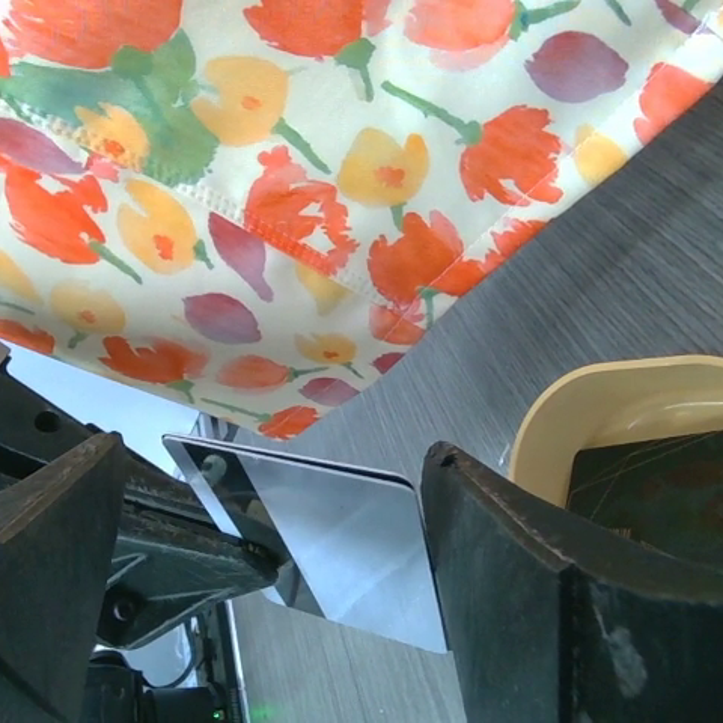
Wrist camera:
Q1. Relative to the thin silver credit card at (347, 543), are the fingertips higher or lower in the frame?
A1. Higher

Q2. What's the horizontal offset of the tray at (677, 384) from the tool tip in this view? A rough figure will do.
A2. Right 12 cm

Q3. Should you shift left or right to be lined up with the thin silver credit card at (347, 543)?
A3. Right

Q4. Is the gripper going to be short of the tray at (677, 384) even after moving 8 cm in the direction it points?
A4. No

